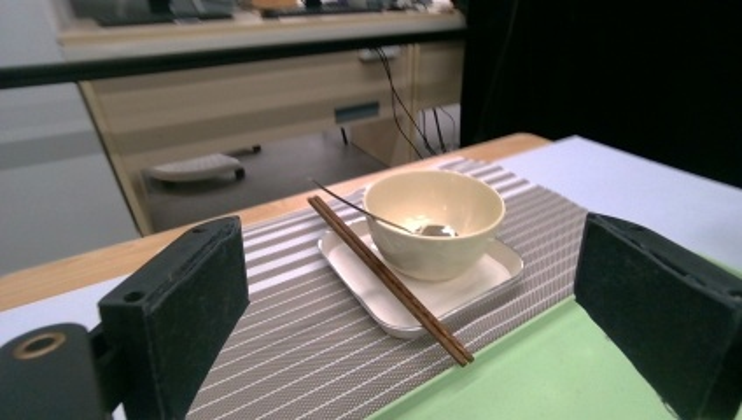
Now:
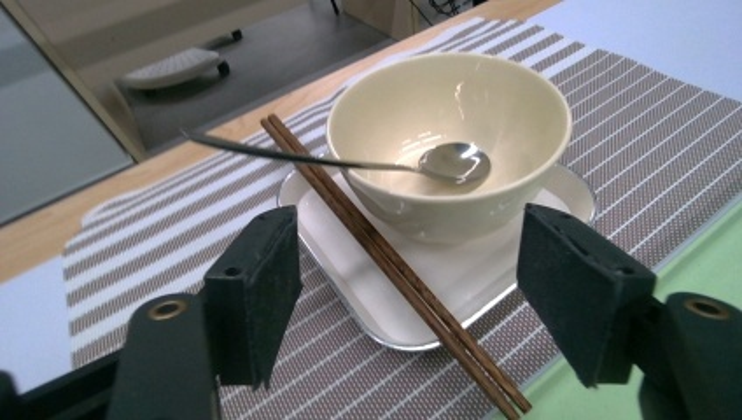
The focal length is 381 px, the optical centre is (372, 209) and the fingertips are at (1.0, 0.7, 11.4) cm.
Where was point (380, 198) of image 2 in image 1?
[394, 236]
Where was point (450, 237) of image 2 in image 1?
[433, 274]
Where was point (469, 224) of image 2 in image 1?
[445, 264]
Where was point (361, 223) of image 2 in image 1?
[375, 261]
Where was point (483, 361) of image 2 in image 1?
[446, 335]
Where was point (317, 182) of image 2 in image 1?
[347, 237]
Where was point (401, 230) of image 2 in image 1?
[402, 268]
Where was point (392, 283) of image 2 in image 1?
[394, 295]
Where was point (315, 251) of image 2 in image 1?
[342, 279]
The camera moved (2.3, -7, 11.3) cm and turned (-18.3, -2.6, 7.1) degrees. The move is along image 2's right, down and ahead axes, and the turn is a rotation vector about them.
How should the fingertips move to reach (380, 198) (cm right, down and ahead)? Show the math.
In image 1: (394, 236)
Lens distortion: small
With the camera's turn undone = (394, 236) rotated by (18.3, 2.6, -7.1) degrees = (408, 108)
Shift in y = 108 − 198 = -90 px
Pixels from centre = 108 − 209 = -101 px
Depth = (focal length × move down − pixels from centre × move ahead) / shift = (381 × (-7) − (-101) × 11.3) / (-90) = (-2667 − (-1141.3)) / (-90) = -1525.7 / (-90) = 17.0 cm
Right of the camera = (x − centre x) × depth / focal length = (380 − 372) × 17.0 / 381 = 0.4 cm
Down from the camera = (y − centre y) × depth / focal length = (198 − 209) × 17.0 / 381 = -0.5 cm
Offset = (right, down, depth) − fingertips = (0.4, -0.5, 17.0) − (1.0, 0.7, 11.4) = (-0.6, -1.2, 5.6) cm
Between the fingers? no
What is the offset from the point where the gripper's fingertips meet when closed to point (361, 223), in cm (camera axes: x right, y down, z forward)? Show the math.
In image 1: (375, 261)
Lens distortion: small
With the camera's turn undone = (375, 261) rotated by (18.3, 2.6, -7.1) degrees = (391, 137)
Shift in y = 137 − 223 = -86 px
Pixels from centre = 137 − 209 = -72 px
Depth = (focal length × move down − pixels from centre × move ahead) / shift = (381 × (-7) − (-72) × 11.3) / (-86) = (-2667 − (-813.6)) / (-86) = -1853.4 / (-86) = 21.6 cm
Right of the camera = (x − centre x) × depth / focal length = (361 − 372) × 21.6 / 381 = -0.6 cm
Down from the camera = (y − centre y) × depth / focal length = (223 − 209) × 21.6 / 381 = 0.8 cm
Offset = (right, down, depth) − fingertips = (-0.6, 0.8, 21.6) − (1.0, 0.7, 11.4) = (-1.6, 0.1, 10.2) cm
Between the fingers? no
